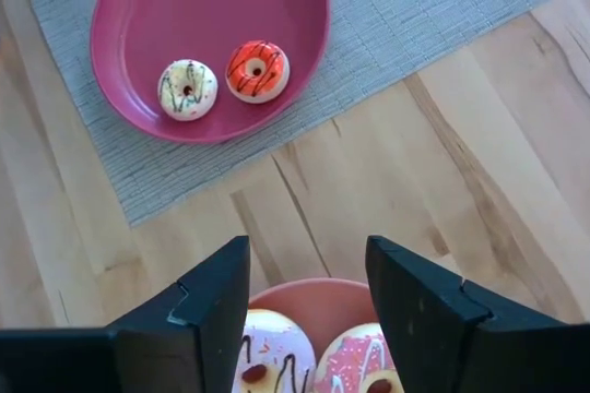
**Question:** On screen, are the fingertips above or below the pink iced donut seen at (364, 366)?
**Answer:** Above.

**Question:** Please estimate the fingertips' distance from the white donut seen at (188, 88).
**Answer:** 22.4 centimetres.

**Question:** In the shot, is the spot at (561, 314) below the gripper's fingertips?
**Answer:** Yes.

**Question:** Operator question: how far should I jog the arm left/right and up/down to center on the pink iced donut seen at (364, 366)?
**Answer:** Right by 4.0 centimetres, down by 11.5 centimetres.

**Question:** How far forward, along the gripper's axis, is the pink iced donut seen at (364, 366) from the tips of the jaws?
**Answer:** 6.8 centimetres.

